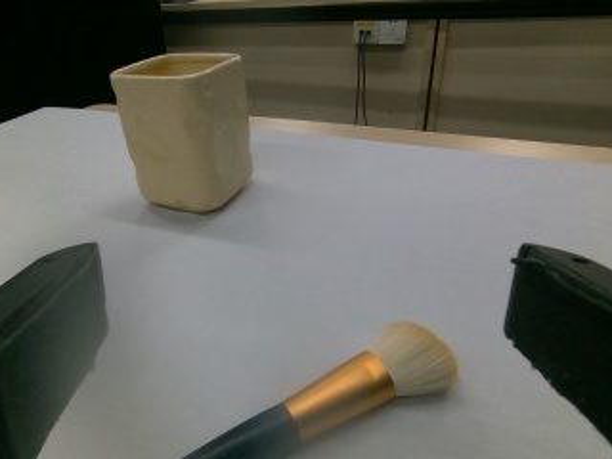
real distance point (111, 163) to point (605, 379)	445 mm
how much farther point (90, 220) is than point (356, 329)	103 mm
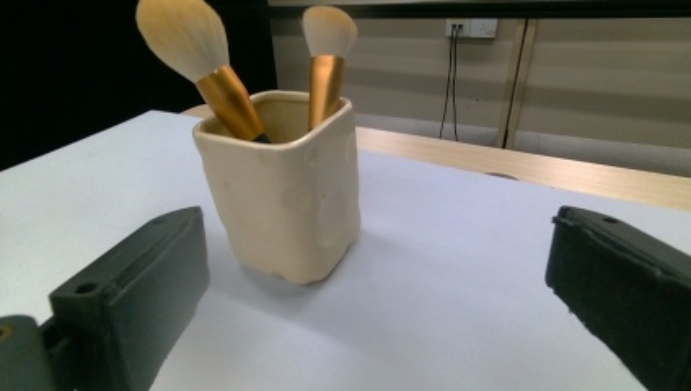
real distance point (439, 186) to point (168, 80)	1092 mm
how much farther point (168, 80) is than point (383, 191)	798 mm
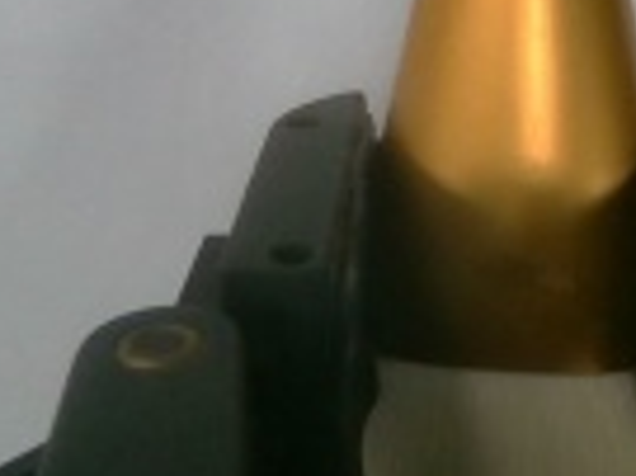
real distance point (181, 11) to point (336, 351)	86 mm
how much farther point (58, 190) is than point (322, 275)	74 mm
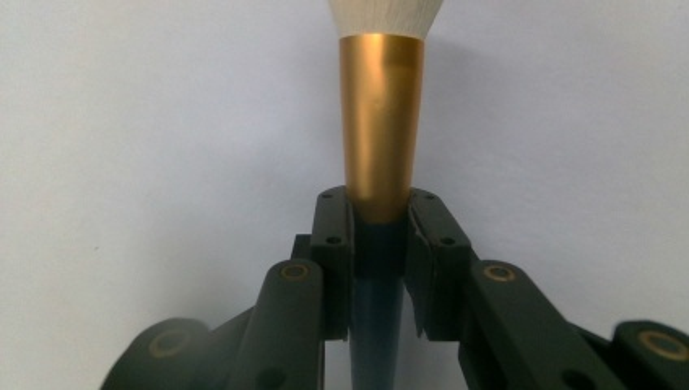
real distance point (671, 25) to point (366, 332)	146 mm
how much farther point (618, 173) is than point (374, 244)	32 mm
